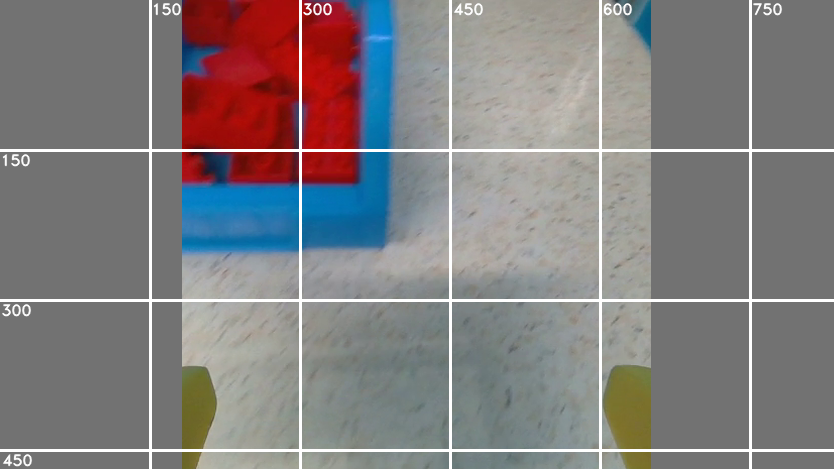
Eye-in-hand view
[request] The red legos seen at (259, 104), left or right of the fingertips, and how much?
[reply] 8.2 cm left.
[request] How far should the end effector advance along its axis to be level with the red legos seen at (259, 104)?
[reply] ~16.2 cm.
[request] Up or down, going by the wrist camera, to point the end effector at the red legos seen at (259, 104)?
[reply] Up.
